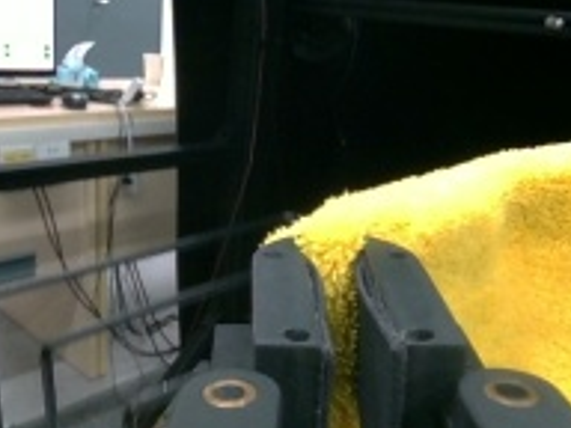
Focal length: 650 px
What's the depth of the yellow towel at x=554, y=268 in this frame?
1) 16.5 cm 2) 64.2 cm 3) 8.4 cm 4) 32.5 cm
1
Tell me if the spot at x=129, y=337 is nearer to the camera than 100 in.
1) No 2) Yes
2
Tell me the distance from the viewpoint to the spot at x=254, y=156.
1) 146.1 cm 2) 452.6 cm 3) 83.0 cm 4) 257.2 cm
1
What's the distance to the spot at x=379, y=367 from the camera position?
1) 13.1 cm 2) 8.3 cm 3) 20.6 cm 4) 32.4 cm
2
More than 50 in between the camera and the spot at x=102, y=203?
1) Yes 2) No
1
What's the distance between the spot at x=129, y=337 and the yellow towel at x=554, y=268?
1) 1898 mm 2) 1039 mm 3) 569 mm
1
